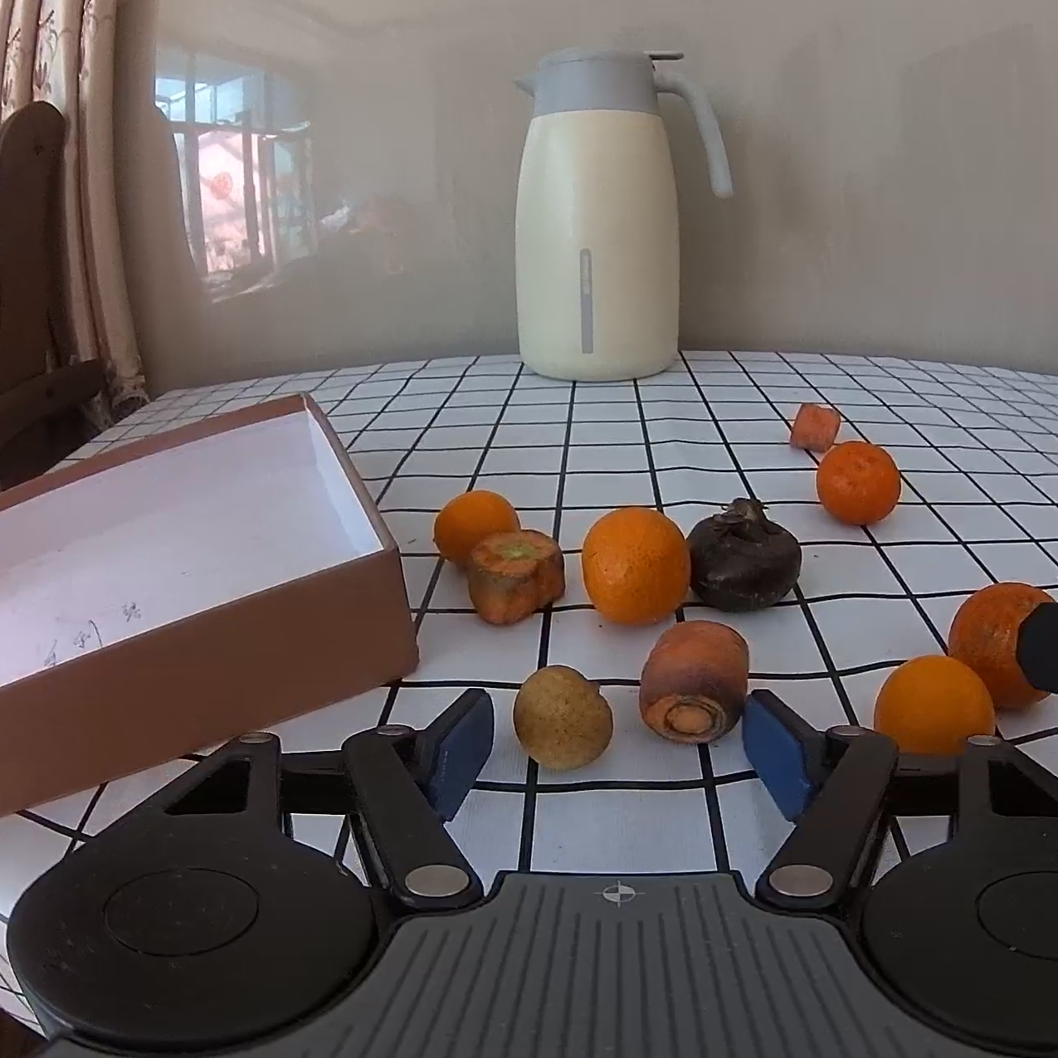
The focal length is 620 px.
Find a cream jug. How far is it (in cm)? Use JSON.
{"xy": [596, 229], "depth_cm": 40.3}
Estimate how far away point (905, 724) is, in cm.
14.0
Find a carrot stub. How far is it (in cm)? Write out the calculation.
Location: (695, 681)
Edges: (688, 744), (700, 621)
Apparent size = sqrt((700 - 688)**2 + (744 - 621)**2) = 124 px
Real size ~ 3.4 cm
Depth = focal length * real size / apparent size = 620 * 3.4 / 124 = 17.0 cm
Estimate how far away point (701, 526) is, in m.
0.23
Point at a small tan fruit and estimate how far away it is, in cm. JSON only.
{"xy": [563, 716], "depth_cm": 14.9}
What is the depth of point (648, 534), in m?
0.20
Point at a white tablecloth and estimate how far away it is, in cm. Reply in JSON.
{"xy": [1036, 445], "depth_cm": 37.4}
